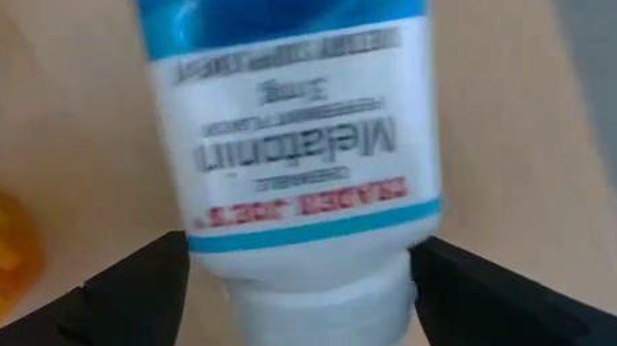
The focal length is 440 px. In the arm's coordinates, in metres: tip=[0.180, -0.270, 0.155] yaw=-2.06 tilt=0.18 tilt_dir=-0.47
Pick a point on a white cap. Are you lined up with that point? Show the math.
White cap: at (328, 330)
Where the gripper would land: (302, 247)
Error right in the image ≈ 0.003 m
Error up in the image ≈ -0.008 m
Image right, in the arm's axes = (cos(yaw), sin(yaw)) = (cos(-2.06), sin(-2.06)) = (-0.470, -0.883)
Image up, in the arm's axes = (-sin(yaw), cos(yaw)) = (0.883, -0.470)
Move = error right · image right + error up · image up = 0.003 · (-0.470, -0.883) + (-0.008) · (0.883, -0.470) = (-0.008, 0.001) m
New position = tip + move = (0.180, -0.270) + (-0.008, 0.001) = (0.172, -0.269) m
Length of the move = √((-0.008)² + 0.001²) = 0.008 m
Lined up (within 0.02 m)? 0.008 < 0.02, so yes
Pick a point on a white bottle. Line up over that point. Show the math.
White bottle: at (283, 20)
Where the gripper would land: (302, 247)
Error right in the image ≈ -0.007 m
Error up in the image ≈ 0.049 m
Image right, in the arm's axes = (cos(yaw), sin(yaw)) = (cos(-2.06), sin(-2.06)) = (-0.470, -0.883)
Image up, in the arm's axes = (-sin(yaw), cos(yaw)) = (0.883, -0.470)
Move = error right · image right + error up · image up = -0.007 · (-0.470, -0.883) + 0.049 · (0.883, -0.470) = (0.047, -0.017) m
New position = tip + move = (0.180, -0.270) + (0.047, -0.017) = (0.227, -0.287) m
Length of the move = √(0.047² + (-0.017)²) = 0.050 m
Lined up before moving (within 0.02 m)? 0.050 ≥ 0.02, so no
